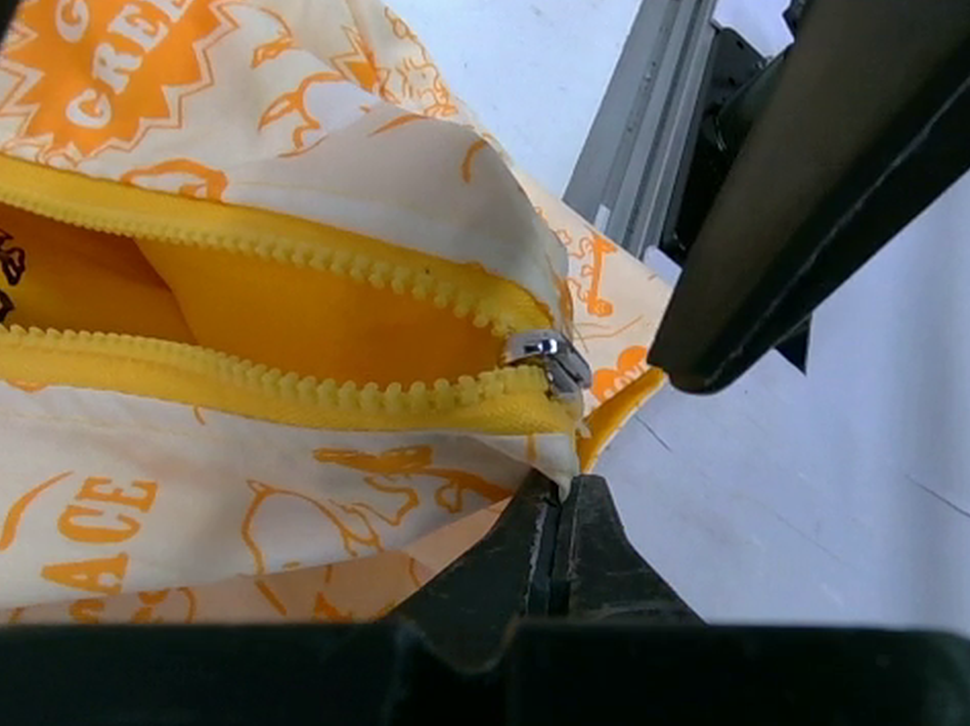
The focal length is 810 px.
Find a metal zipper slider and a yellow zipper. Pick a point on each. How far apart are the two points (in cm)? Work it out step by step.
Metal zipper slider: pixel (543, 348), depth ~ 13.0 cm
Yellow zipper: pixel (506, 399), depth ~ 12.5 cm
Gap across the image ~ 1.0 cm
Depth gap = 13.0 - 12.5 = 0.5 cm
Total distance = sqrt(gap across the image**2 + depth gap**2) = sqrt(1.0**2 + 0.5**2) = 1.1 cm
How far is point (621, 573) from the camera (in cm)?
9.7
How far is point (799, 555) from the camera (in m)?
0.382
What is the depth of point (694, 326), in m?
0.082
